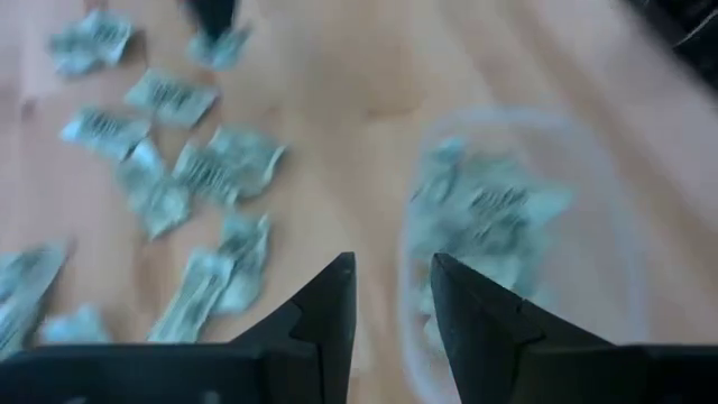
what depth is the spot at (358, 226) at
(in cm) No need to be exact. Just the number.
21
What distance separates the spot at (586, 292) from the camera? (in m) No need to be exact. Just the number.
0.19
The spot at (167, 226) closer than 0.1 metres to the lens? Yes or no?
No
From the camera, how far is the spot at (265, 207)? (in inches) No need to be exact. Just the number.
9
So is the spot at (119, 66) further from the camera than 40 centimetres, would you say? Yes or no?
No
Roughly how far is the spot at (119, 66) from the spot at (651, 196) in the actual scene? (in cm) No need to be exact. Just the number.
37
